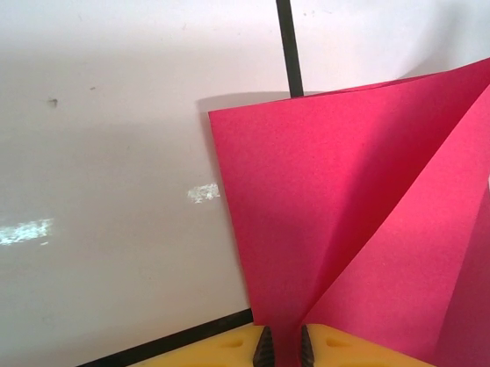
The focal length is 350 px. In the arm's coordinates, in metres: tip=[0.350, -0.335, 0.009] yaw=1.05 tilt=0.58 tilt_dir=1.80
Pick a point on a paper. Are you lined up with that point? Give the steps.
Paper: pixel (356, 188)
Where the gripper would land: (284, 339)
Offset right in the image ≈ 0.021 m
Offset up in the image ≈ 0.041 m
Image right, in the arm's axes = (cos(yaw), sin(yaw)) = (cos(1.05), sin(1.05)) = (0.498, 0.867)
Image up, in the arm's axes = (-sin(yaw), cos(yaw)) = (-0.867, 0.498)
Move = offset right * image right + offset up * image up = 0.021 * (0.498, 0.867) + 0.041 * (-0.867, 0.498) = (-0.025, 0.039) m
Goal = tip + move = (0.350, -0.335) + (-0.025, 0.039) = (0.325, -0.296) m
Distance to move = sqrt((-0.025)^2 + 0.039^2) = 0.046 m
Lined up (within 0.02 m)? 0.046 >= 0.02, so no
